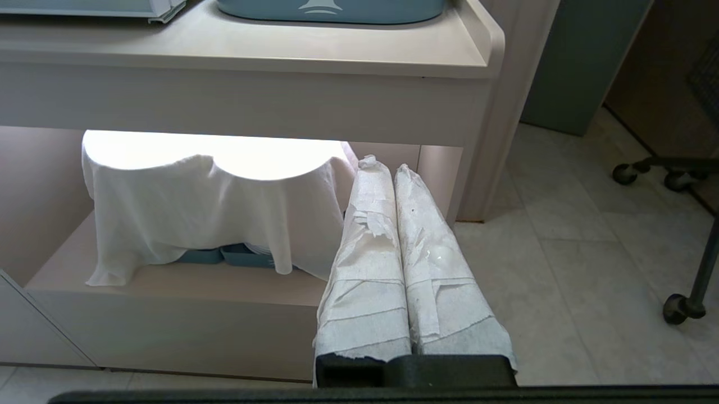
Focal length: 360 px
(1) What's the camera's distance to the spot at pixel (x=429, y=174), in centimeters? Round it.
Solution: 73cm.
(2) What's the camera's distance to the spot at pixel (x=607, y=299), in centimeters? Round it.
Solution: 122cm.
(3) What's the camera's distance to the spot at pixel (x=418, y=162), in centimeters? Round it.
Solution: 91cm.
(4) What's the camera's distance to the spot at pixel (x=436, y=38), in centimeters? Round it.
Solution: 46cm.
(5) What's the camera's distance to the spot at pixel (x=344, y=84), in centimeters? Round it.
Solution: 42cm.
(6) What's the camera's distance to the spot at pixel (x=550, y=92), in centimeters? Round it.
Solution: 184cm.
